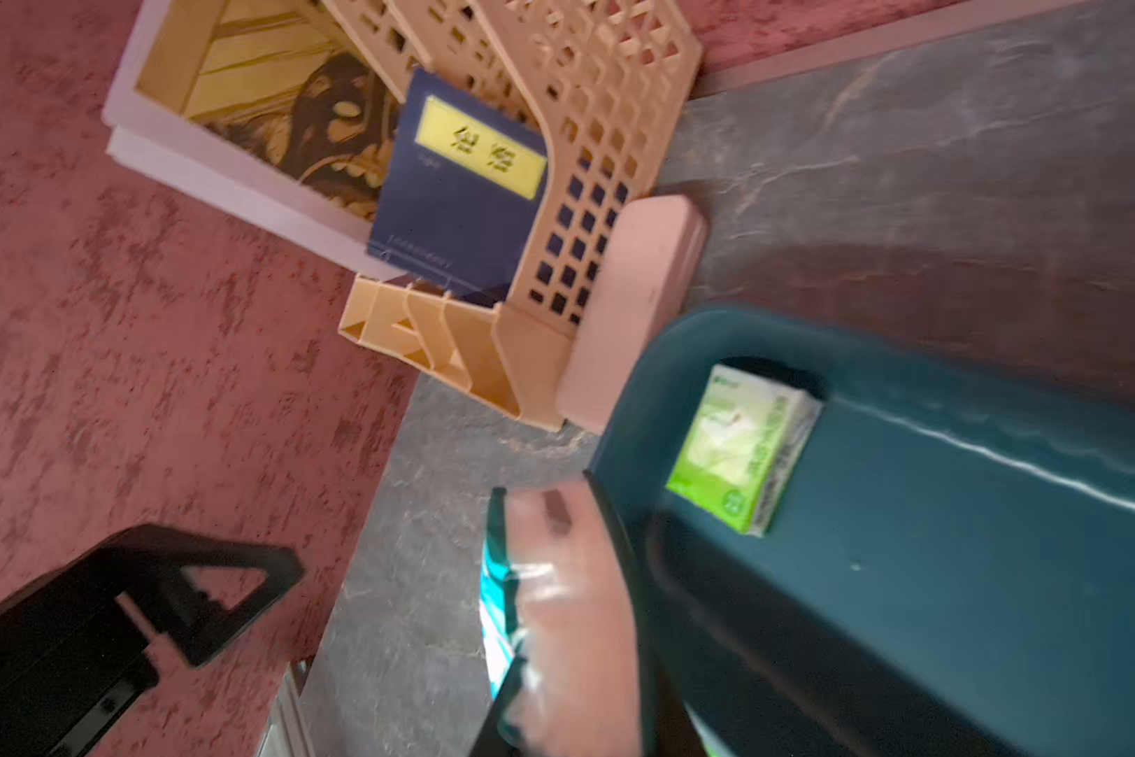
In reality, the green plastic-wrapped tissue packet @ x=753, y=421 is 55 mm wide.
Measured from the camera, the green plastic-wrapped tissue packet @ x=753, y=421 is 240 mm away.
